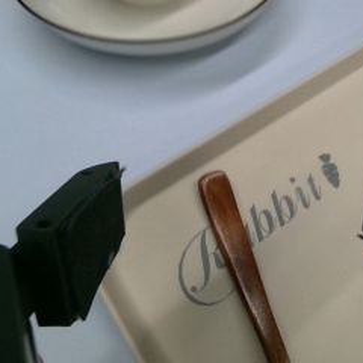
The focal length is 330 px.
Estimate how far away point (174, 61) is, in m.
0.211
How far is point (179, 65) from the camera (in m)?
0.210
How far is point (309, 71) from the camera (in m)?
0.209
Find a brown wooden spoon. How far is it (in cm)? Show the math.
Pixel: (239, 256)
Edges: (231, 273), (257, 265)
Apparent size = sqrt((257 - 231)**2 + (273 - 265)**2) = 27 px
Physical size ~ 1.3 cm
Depth = focal length * physical size / apparent size = 330 * 1.3 / 27 = 15.9 cm
